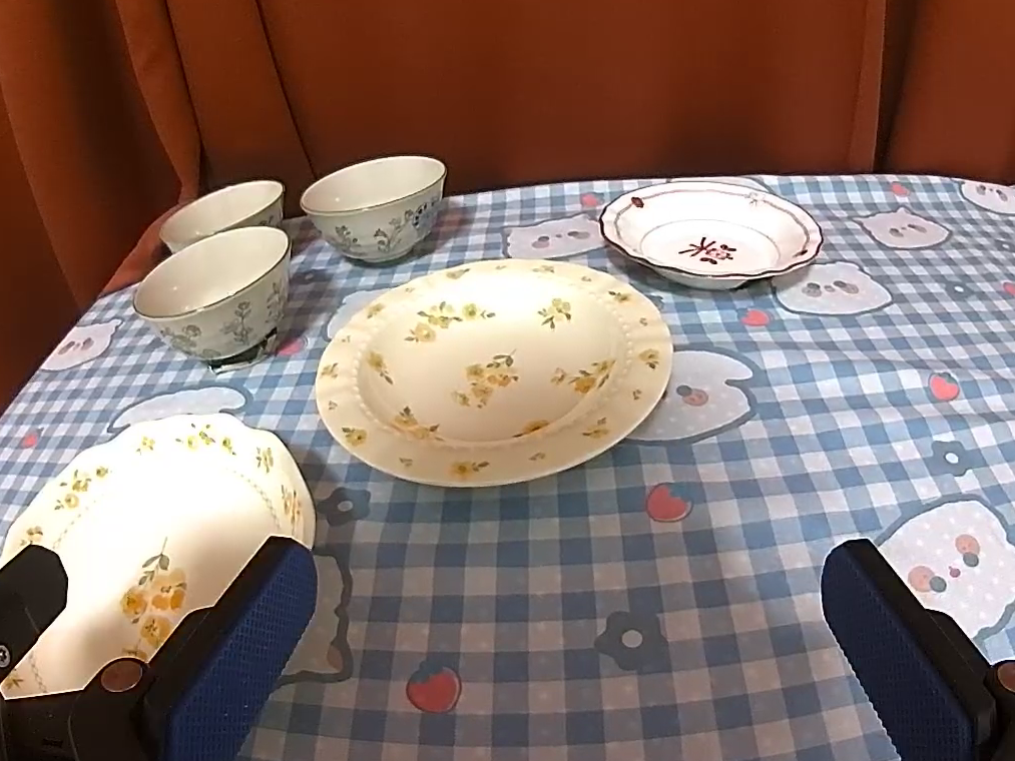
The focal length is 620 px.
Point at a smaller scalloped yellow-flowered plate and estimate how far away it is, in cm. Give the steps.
Position in the image: (485, 371)
Opposite edges: (317, 401), (670, 344)
Size in the image = sqrt((670 - 317)^2 + (401 - 344)^2) = 358 px
True size ≈ 19.7 cm
Distance from the camera = focal length * true size / size in the image = 620 * 19.7 / 358 = 34.1 cm
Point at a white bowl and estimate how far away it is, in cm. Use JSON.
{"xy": [234, 267], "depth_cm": 42.2}
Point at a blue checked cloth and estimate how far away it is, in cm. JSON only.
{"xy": [585, 688], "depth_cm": 22.2}
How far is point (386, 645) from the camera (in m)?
0.239
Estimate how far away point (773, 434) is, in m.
0.327
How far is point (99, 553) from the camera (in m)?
0.259
